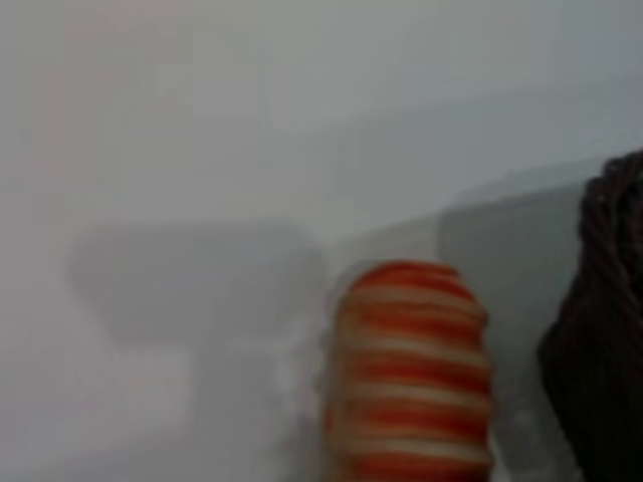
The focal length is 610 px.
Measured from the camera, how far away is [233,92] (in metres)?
0.300

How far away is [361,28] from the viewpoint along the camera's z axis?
33.2cm

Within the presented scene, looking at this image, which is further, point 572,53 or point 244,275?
point 572,53

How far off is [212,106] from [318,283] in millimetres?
102

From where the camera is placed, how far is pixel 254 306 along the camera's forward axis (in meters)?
0.266

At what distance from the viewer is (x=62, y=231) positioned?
0.272 m

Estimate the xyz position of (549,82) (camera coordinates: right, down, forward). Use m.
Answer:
(0.127, -0.087, 0.334)

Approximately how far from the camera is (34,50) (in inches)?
11.88

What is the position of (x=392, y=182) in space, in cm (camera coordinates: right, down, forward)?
(3.7, -2.9, 29.2)

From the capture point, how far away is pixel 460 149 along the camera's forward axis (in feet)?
0.998

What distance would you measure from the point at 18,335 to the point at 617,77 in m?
0.331

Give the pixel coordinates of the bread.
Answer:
(412, 373)

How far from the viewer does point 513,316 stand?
0.281m

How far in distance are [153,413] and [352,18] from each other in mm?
224

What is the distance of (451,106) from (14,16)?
22.1cm

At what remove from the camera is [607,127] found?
12.85 inches

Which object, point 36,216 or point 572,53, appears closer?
point 36,216
